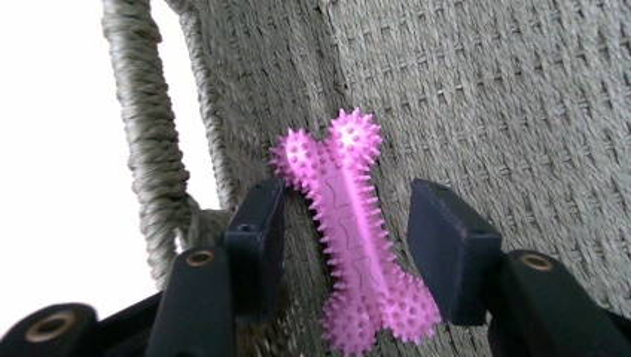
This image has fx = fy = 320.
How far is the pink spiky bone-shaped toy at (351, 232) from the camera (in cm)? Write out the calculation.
Real span ≈ 9.3 cm
Edges: (322, 141), (381, 327)
Apparent span = √((381 − 322)² + (327 − 141)²) = 195 px
Depth = focal length × real span / apparent span = 320 × 9.3 / 195 = 15.3 cm
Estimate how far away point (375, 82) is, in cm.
18.5
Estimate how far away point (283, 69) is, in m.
0.19
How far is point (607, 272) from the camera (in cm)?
16.4
